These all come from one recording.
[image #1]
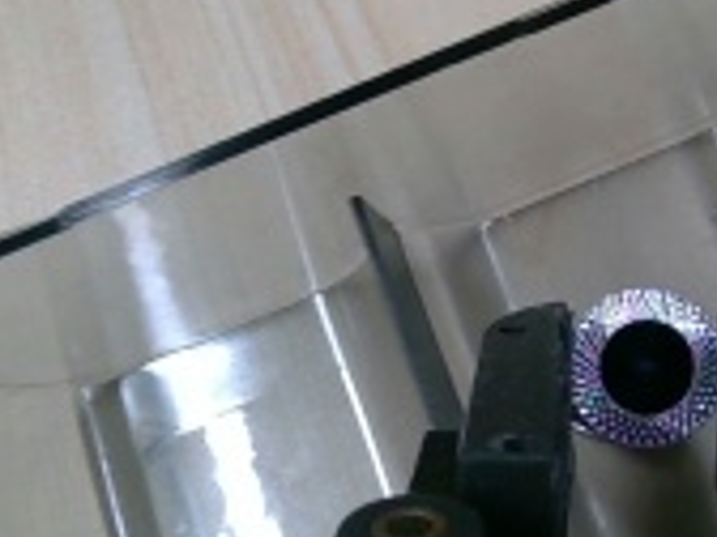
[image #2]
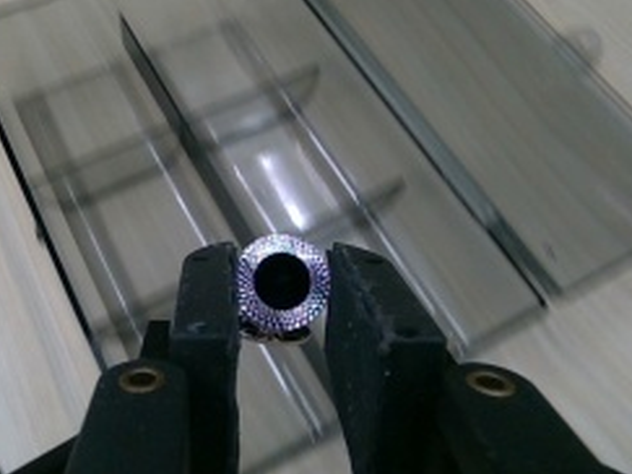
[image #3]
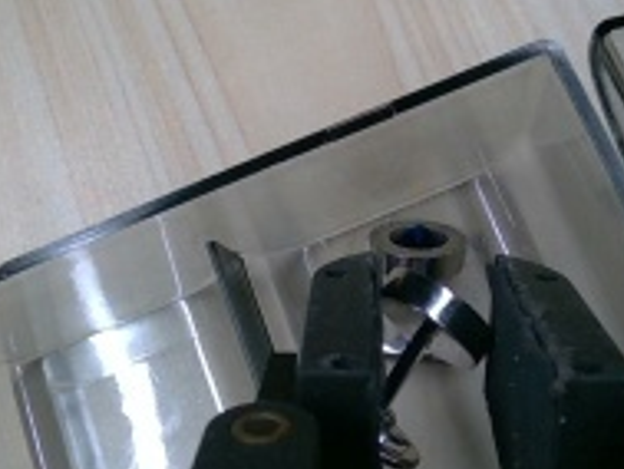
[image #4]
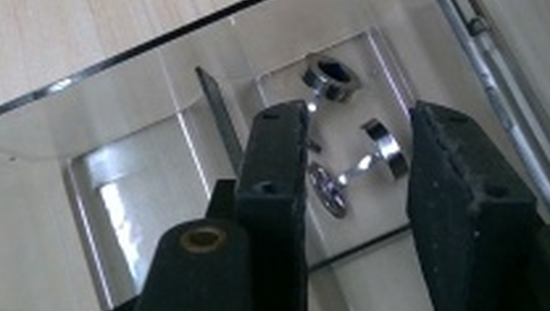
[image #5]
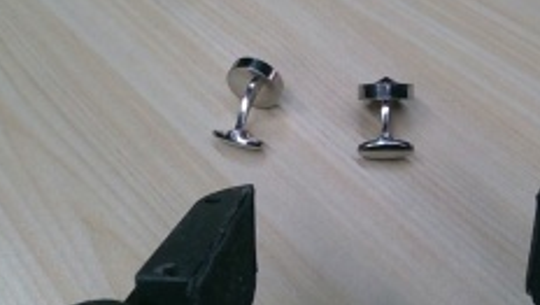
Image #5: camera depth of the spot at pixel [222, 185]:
0.16 m
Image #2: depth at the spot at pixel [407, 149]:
0.25 m
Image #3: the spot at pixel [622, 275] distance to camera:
0.13 m
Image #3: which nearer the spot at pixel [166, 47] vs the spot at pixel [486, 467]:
The spot at pixel [486, 467]
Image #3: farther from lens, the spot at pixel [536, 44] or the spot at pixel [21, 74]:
The spot at pixel [21, 74]
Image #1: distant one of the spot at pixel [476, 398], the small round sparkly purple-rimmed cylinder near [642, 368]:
The small round sparkly purple-rimmed cylinder near [642, 368]
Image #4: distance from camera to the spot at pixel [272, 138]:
0.09 m
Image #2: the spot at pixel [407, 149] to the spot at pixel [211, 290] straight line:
0.18 m
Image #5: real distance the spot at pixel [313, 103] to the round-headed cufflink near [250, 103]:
0.02 m
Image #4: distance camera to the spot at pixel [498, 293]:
0.07 m
